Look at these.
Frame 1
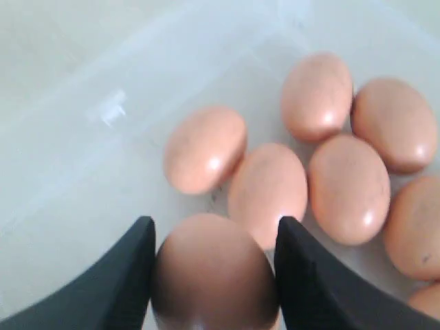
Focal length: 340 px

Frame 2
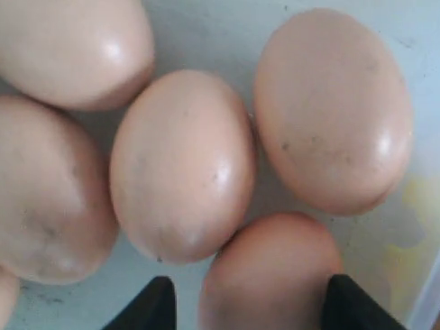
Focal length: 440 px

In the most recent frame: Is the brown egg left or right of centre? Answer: right
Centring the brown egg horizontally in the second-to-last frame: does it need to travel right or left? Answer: left
